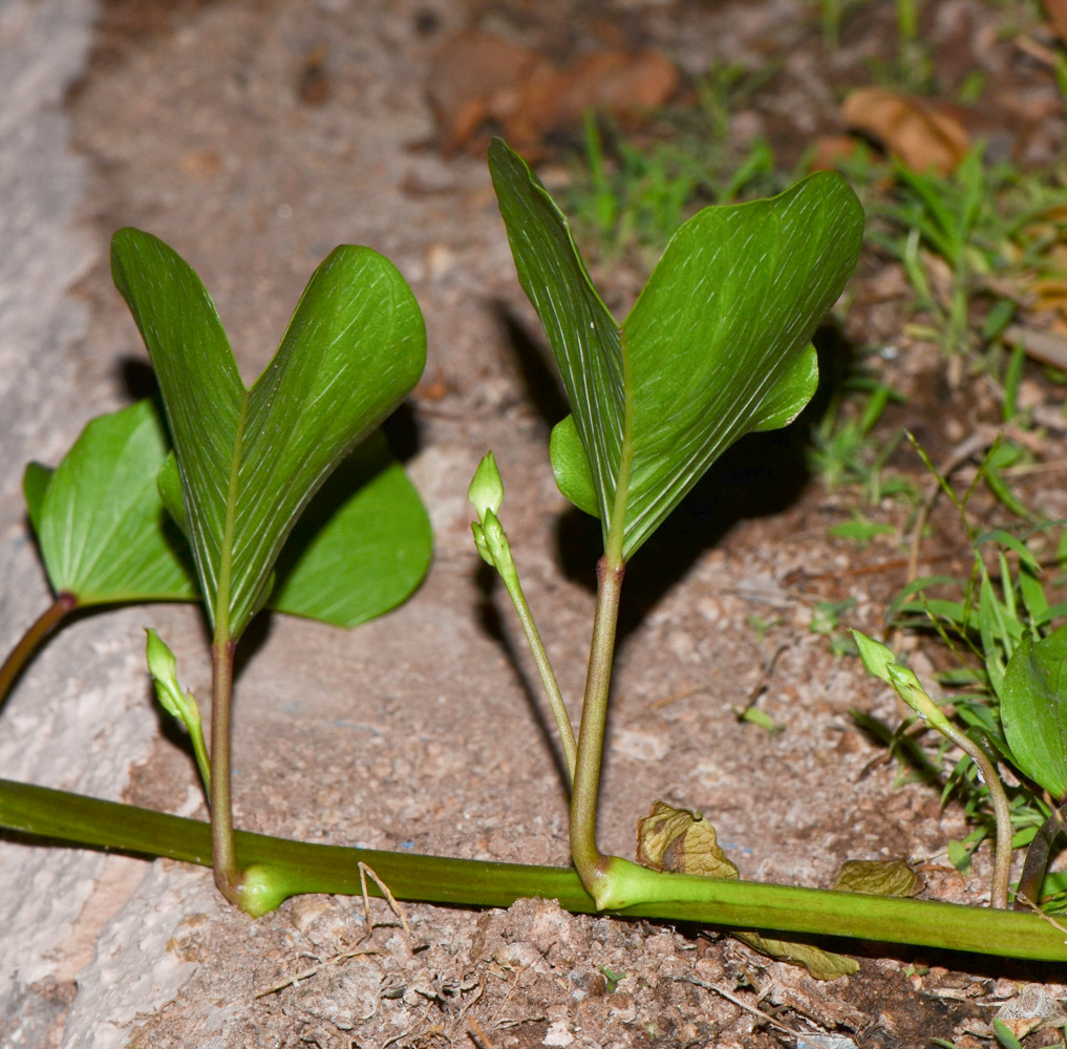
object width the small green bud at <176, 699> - 0.5cm
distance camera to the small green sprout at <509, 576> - 24.7cm
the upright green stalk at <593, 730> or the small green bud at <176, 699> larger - the upright green stalk
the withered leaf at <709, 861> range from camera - 26.0cm
